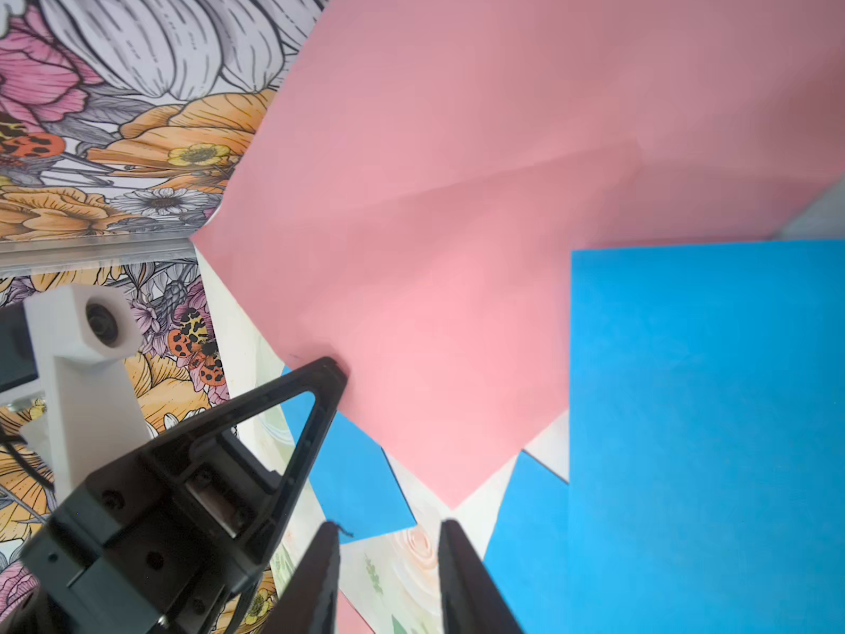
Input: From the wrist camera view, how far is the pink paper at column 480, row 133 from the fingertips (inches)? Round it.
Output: The gap is 6 inches.
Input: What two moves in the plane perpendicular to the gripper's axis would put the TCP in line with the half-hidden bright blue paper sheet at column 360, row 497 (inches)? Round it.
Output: Move 1 inch to the left and 8 inches down.
